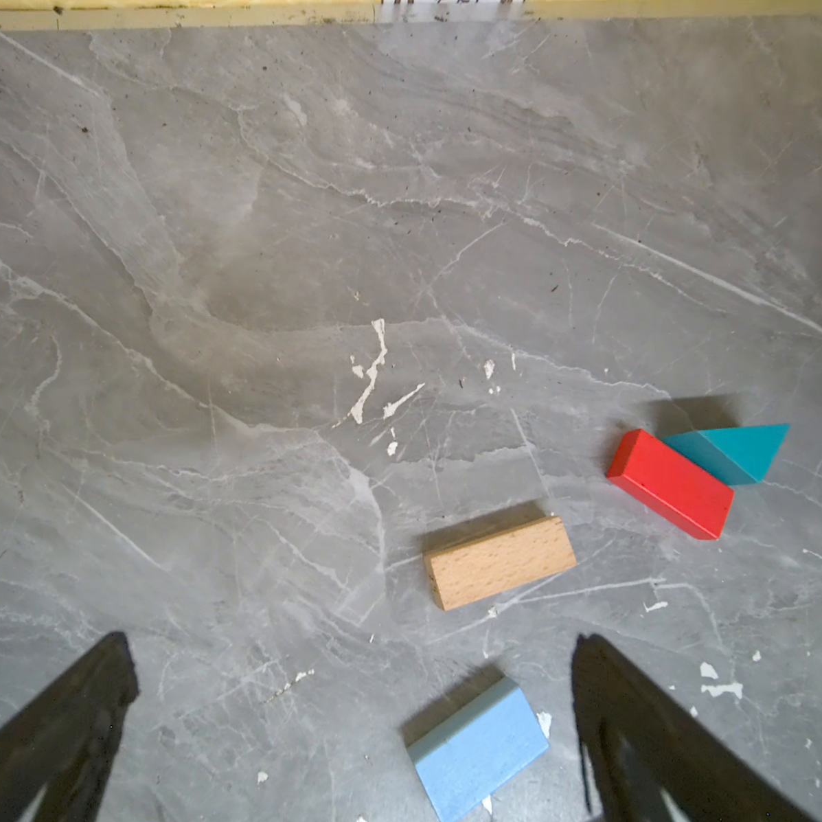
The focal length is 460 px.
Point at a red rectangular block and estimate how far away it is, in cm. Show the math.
Location: (665, 482)
Edges: (655, 511), (689, 460)
Size in pixels = sqrt((689 - 655)^2 + (511 - 460)^2) = 61 px
Physical size: about 3.2 cm
Distance = focal length * physical size / size in pixels = 460 * 3.2 / 61 = 24.1 cm
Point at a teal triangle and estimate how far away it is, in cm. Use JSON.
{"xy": [748, 444], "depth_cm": 24.3}
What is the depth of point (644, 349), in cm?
28.4
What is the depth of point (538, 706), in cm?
22.9
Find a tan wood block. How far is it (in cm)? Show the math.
Location: (482, 568)
Edges: (431, 583), (569, 543)
Size in pixels = sqrt((569 - 431)^2 + (583 - 543)^2) = 144 px
Physical size: about 7.5 cm
Distance = focal length * physical size / size in pixels = 460 * 7.5 / 144 = 24.0 cm
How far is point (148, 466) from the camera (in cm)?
23.7
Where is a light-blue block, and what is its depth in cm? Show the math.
Location: (473, 753)
Edges: (426, 789), (532, 710)
Size in pixels = sqrt((532 - 426)^2 + (789 - 710)^2) = 132 px
Physical size: about 5.9 cm
Distance = focal length * physical size / size in pixels = 460 * 5.9 / 132 = 20.6 cm
